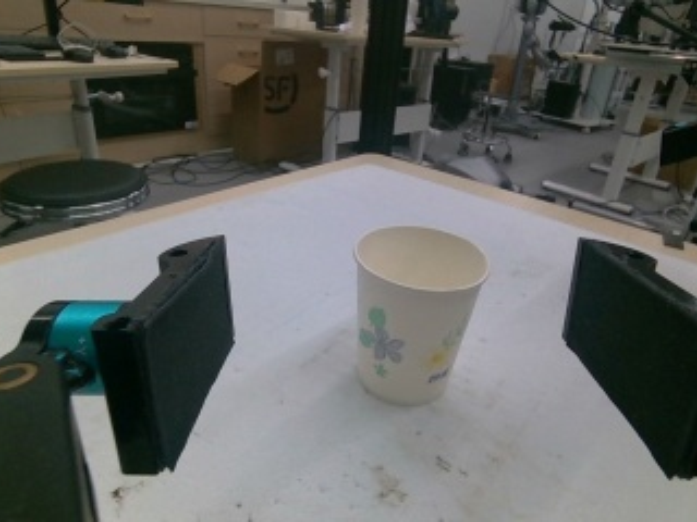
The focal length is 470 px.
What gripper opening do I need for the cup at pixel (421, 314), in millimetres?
56 millimetres.
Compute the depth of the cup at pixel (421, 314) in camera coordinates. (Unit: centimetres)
22.2 centimetres.
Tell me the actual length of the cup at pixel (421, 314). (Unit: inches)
3.8 inches.
